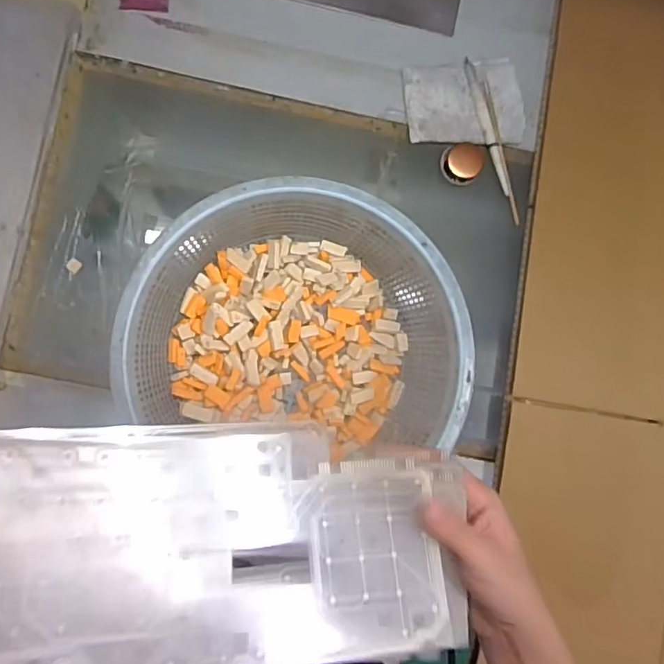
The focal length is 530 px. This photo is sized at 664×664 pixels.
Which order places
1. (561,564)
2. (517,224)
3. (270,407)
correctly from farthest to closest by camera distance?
(561,564) > (517,224) > (270,407)

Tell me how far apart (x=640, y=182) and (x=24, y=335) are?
1.879 feet

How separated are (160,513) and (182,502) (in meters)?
0.013

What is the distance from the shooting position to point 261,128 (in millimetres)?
472

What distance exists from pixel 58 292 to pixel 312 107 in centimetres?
28.6

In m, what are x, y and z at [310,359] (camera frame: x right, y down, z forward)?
(-0.021, 0.022, 0.459)

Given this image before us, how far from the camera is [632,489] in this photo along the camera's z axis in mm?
508

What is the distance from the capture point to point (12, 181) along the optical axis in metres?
0.419

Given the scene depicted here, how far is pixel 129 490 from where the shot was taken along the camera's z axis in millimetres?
283

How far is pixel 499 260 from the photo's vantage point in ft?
1.631

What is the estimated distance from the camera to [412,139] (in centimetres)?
48.3

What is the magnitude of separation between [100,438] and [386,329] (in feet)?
0.832

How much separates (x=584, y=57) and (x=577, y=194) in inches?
5.00

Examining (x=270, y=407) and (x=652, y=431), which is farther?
(x=652, y=431)

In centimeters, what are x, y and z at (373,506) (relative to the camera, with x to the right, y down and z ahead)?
(2.2, 9.8, 31.6)

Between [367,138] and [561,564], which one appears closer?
[367,138]

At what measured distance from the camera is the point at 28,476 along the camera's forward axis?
0.261 metres

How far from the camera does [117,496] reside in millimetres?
278

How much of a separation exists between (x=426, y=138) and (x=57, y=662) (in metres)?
0.456

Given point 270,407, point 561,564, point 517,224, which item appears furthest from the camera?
point 561,564

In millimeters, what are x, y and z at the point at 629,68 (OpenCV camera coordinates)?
(273, -246, 490)

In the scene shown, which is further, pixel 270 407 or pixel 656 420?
pixel 656 420

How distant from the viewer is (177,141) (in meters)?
0.459
